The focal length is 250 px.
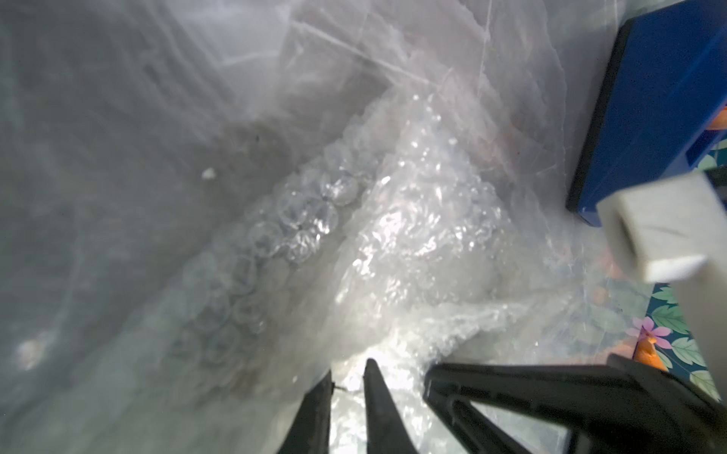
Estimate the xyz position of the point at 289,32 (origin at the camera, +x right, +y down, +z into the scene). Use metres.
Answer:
(-0.022, -0.061, 0.084)

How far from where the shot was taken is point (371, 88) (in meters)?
0.101

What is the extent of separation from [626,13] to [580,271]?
0.708 ft

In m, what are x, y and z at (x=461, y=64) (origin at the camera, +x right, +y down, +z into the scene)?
(0.052, -0.075, 0.124)

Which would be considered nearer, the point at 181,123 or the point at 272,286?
the point at 181,123

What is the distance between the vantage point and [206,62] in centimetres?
7.5

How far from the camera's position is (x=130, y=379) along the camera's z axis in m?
0.078

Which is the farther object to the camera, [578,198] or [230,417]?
[578,198]

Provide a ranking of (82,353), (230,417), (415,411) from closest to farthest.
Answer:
(82,353)
(230,417)
(415,411)

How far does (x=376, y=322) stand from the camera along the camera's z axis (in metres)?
0.121

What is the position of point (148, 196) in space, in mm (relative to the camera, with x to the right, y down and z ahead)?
(-59, -9, 73)

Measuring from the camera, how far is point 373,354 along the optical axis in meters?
0.121

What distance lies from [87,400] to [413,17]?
0.552 ft

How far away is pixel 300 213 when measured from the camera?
9.6 cm

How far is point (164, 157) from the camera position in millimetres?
73

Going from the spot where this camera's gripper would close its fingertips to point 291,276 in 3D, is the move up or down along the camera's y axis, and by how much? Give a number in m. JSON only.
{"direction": "up", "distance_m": 0.033}

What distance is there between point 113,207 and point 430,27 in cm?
13.3

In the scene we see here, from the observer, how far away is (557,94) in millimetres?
178

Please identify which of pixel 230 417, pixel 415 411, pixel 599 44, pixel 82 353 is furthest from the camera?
pixel 599 44

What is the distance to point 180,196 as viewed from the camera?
0.251 feet

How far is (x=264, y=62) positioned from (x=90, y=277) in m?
0.077

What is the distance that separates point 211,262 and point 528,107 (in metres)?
0.193

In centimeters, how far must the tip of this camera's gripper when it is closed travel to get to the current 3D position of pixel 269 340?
3.5

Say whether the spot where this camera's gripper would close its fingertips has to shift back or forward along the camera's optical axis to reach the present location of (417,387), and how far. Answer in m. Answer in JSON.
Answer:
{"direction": "forward", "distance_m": 0.041}

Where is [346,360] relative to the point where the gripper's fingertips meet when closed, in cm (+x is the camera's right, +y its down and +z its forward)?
(-0.4, 0.5, 1.9)

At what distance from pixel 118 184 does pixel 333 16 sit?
0.278 feet

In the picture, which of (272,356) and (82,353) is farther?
(272,356)
